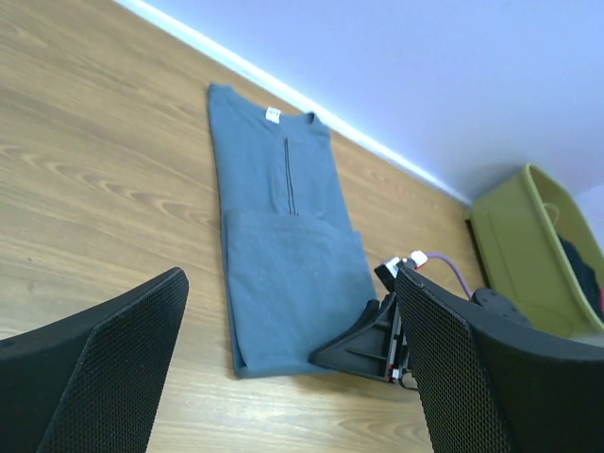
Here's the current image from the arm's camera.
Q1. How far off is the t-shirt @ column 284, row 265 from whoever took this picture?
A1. about 19.4 inches

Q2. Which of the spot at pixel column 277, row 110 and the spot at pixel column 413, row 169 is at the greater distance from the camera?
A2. the spot at pixel column 413, row 169

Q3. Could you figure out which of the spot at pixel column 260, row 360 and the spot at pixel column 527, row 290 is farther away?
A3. the spot at pixel column 527, row 290

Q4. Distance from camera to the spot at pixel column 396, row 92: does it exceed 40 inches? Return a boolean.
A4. false

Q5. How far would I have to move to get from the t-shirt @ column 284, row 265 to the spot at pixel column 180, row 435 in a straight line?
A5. about 9.0 inches

